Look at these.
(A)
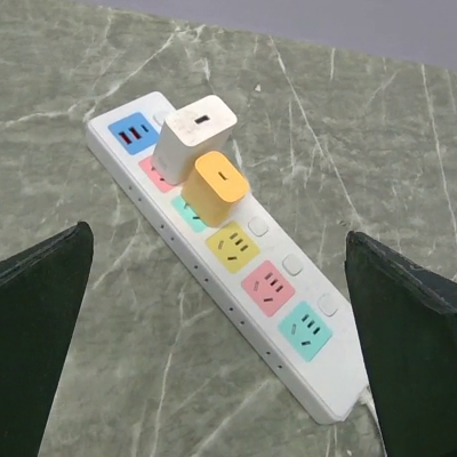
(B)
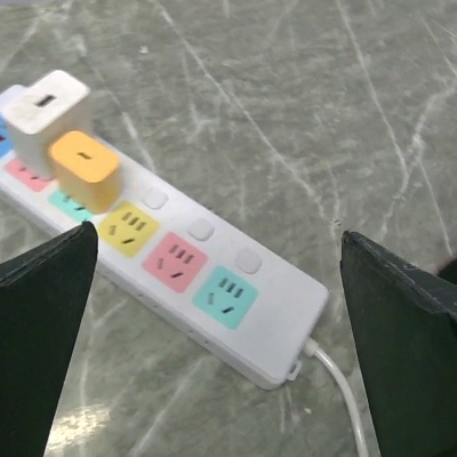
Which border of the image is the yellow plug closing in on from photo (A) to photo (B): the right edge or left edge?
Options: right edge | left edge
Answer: left edge
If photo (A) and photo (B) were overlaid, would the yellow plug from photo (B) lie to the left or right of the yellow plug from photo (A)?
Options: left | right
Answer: left
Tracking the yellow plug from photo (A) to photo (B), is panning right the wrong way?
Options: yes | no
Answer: yes
